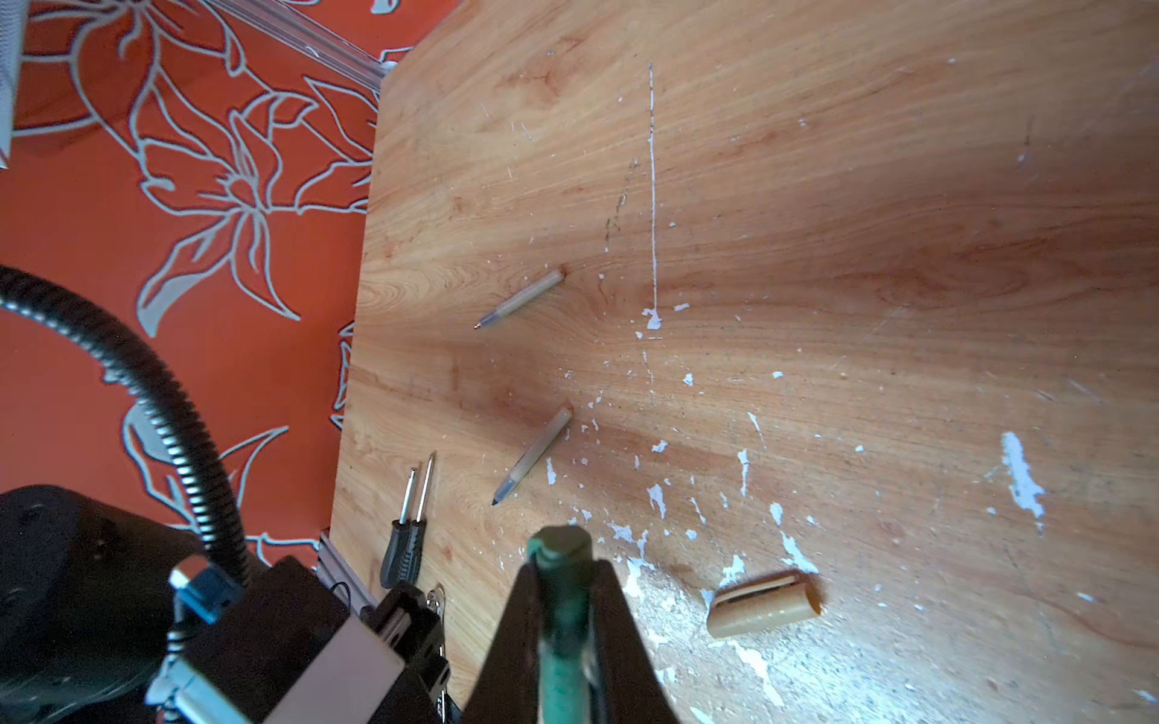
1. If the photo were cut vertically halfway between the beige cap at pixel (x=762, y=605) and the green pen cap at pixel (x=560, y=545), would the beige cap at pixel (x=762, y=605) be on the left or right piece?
right
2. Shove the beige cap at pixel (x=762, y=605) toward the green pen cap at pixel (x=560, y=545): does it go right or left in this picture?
left
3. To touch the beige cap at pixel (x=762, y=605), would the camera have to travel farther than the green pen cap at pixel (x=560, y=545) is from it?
yes
